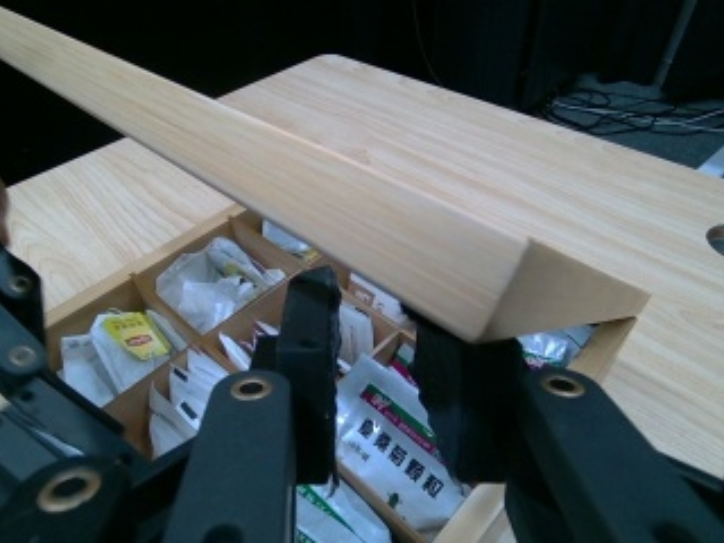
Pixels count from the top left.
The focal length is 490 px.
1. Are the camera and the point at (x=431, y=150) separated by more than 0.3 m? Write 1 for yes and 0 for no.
1
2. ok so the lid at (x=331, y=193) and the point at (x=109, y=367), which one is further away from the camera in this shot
the point at (x=109, y=367)
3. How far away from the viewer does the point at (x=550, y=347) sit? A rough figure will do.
0.22 m
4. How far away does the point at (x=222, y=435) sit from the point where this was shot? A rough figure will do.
0.06 m
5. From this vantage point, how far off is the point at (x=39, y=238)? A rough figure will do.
0.41 m
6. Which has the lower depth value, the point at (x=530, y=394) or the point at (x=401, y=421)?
the point at (x=530, y=394)
